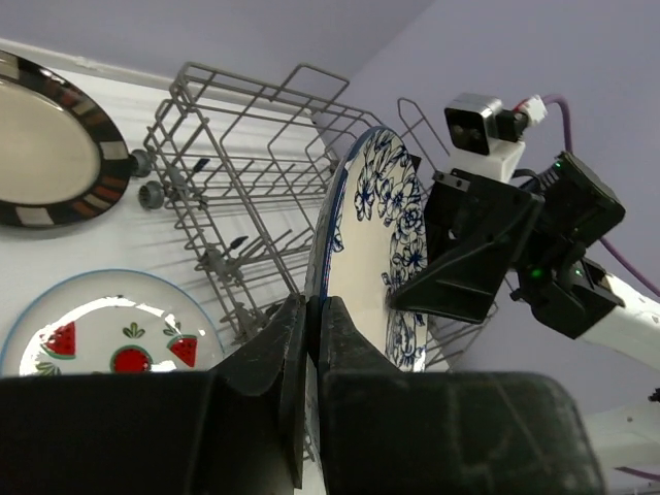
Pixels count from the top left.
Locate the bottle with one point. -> not found
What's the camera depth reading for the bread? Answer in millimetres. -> not in view
